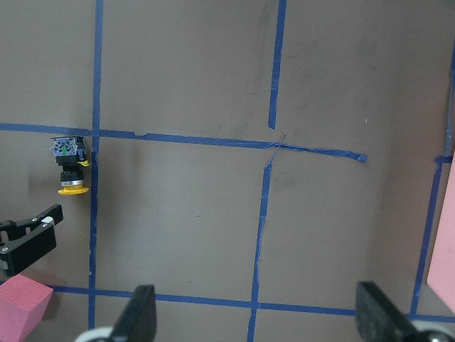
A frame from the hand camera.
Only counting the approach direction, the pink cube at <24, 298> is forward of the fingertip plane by 0.27 meters.
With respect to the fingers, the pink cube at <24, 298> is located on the left.
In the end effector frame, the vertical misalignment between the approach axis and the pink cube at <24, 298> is 0.15 meters down.
